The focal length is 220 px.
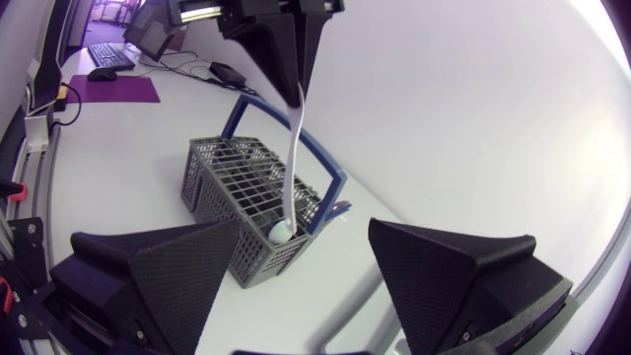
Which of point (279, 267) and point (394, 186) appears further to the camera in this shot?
point (394, 186)

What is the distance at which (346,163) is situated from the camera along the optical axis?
859mm

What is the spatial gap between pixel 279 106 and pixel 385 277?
1031 mm

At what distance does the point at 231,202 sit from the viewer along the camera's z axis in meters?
0.258

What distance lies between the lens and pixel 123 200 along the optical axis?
0.278 meters

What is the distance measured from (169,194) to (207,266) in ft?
1.160

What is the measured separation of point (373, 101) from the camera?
770mm

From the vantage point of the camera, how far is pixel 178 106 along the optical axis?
0.625 metres

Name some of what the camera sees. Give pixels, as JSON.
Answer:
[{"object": "utensil", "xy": [294, 157]}]

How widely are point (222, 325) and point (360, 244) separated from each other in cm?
37.9

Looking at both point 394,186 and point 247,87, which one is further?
point 247,87

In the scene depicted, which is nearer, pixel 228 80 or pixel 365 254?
pixel 365 254

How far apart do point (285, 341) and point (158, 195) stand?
31.5cm

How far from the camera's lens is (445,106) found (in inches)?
24.31

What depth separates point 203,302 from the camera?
0.211 feet

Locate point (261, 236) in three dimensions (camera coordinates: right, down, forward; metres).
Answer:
(-0.049, 0.077, 0.236)

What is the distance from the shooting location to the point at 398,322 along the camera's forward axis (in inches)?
11.93

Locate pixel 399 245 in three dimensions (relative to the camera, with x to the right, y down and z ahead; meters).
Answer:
(0.035, 0.029, 0.075)
